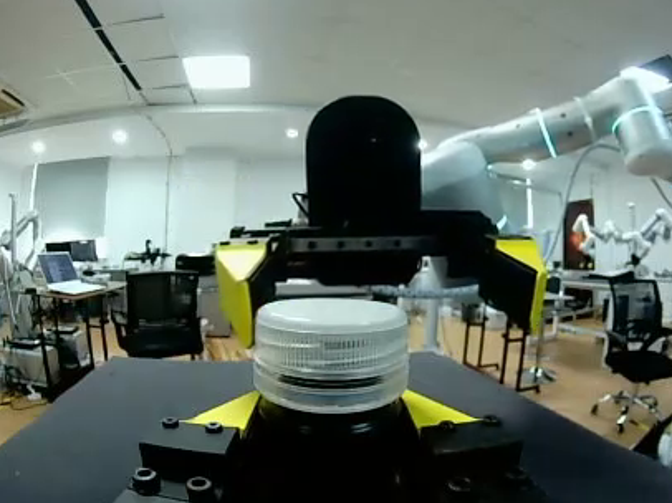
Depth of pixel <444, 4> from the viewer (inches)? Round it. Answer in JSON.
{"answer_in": 52}
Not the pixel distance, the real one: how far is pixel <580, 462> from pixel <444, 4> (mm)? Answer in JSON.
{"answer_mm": 1779}
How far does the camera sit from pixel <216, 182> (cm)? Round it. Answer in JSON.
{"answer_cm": 279}
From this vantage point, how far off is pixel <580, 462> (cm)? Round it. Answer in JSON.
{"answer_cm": 27}
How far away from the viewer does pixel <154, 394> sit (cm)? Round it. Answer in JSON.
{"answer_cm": 45}
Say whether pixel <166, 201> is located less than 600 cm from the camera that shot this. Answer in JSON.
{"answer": true}
